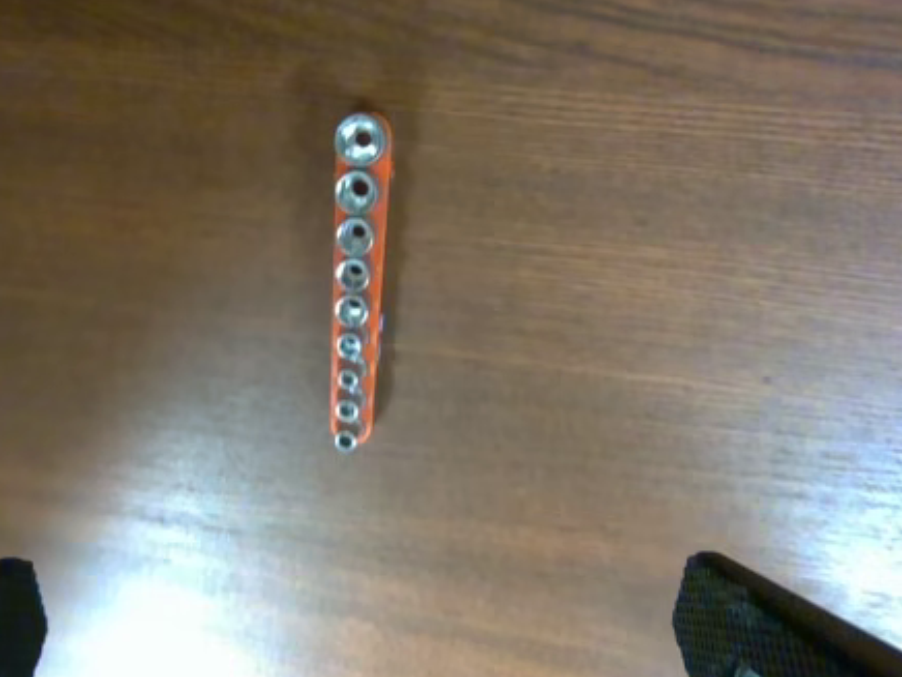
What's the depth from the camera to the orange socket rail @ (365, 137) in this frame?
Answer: 21.7cm
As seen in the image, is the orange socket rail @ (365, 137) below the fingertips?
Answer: no
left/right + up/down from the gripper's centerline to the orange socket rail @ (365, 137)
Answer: 0.1cm to the right; 3.9cm up
